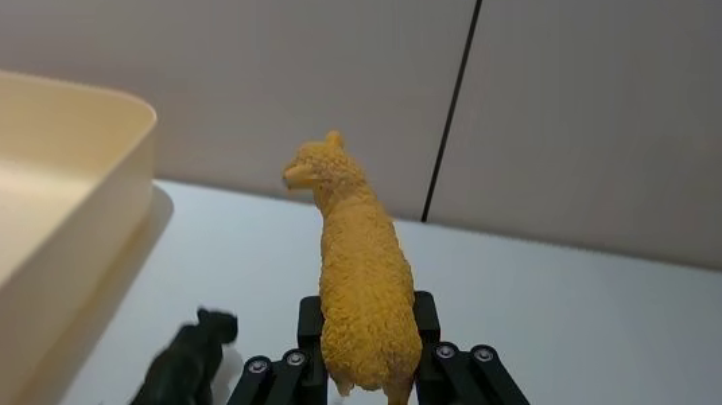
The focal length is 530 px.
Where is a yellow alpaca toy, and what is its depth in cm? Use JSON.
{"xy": [358, 263], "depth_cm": 16.1}
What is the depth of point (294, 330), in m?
0.32
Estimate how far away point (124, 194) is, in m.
0.31
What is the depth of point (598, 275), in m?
0.41
